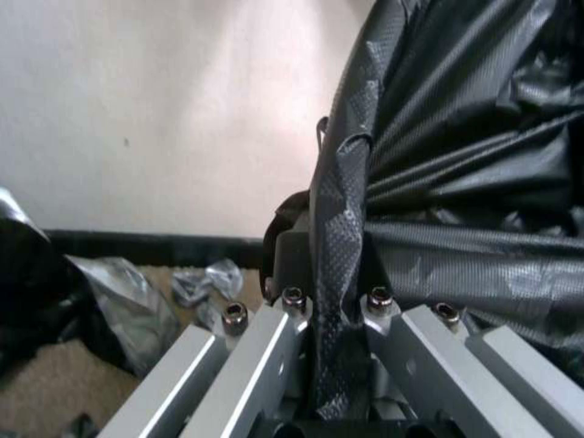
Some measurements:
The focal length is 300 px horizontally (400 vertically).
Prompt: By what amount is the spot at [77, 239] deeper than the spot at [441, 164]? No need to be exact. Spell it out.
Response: Twenty-four centimetres.

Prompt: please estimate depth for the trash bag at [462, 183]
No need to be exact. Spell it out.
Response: Sixteen centimetres.

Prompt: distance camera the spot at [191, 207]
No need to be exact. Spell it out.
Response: Forty-two centimetres.

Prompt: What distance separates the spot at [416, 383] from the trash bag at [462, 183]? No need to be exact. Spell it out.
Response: Eleven centimetres.

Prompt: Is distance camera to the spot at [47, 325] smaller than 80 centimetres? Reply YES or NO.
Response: YES.

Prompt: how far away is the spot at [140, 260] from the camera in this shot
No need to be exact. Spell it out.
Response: Forty-four centimetres.

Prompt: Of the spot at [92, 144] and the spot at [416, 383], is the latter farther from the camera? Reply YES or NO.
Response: NO.

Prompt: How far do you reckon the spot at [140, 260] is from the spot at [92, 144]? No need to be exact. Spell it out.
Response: Fifteen centimetres.

